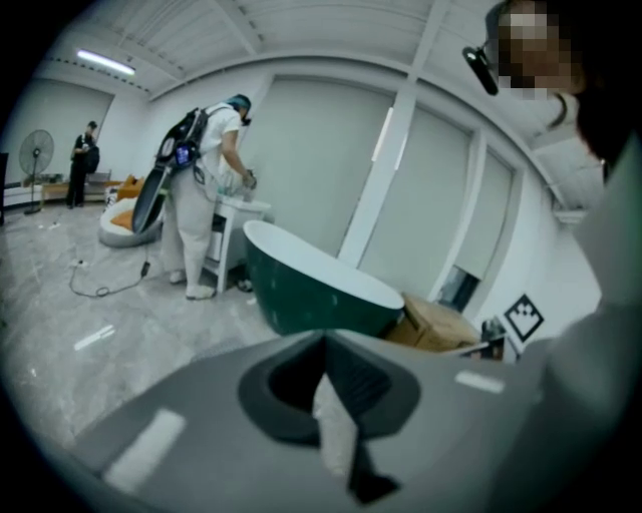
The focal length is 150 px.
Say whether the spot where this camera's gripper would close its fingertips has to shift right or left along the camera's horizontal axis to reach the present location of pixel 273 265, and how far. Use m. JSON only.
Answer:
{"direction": "left", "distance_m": 0.260}

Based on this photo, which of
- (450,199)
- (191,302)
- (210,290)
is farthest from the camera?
(450,199)

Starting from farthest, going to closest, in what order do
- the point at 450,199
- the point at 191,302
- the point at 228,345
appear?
the point at 450,199 → the point at 191,302 → the point at 228,345

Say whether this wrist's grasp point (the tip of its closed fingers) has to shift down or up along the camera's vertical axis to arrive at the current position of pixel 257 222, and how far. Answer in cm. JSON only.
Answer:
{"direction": "up", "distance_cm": 31.1}

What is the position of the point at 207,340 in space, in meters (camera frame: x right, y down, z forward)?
(-0.682, 0.498, 0.701)

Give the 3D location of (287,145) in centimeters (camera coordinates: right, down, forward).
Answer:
(-36.7, -117.8, 136.8)

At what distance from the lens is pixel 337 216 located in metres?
1.44

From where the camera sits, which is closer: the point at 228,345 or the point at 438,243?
the point at 228,345

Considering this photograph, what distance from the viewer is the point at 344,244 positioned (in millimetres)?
1388

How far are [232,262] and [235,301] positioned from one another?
1.104 feet

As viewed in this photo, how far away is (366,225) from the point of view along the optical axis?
1.32 m

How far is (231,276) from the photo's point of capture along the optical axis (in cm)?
143.5

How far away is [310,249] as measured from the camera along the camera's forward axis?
4.476 ft

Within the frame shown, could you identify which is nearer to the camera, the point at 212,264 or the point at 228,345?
the point at 228,345

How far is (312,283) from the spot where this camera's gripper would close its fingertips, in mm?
677

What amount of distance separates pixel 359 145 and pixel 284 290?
1470 mm

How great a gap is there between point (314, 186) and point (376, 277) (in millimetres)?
1082

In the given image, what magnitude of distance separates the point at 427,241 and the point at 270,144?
192.5cm

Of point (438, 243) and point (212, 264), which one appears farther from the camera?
point (438, 243)

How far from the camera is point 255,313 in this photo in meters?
1.10

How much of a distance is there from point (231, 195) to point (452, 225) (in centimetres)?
225.5

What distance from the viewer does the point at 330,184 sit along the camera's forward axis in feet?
4.56

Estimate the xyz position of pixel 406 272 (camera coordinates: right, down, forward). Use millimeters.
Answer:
(825, 151, 1356)

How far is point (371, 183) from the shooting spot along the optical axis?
1.25 meters

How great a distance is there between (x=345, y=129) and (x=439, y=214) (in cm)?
125.6

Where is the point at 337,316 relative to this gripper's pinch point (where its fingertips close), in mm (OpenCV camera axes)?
(84, 301, 748)

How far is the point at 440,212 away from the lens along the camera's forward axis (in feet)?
3.96
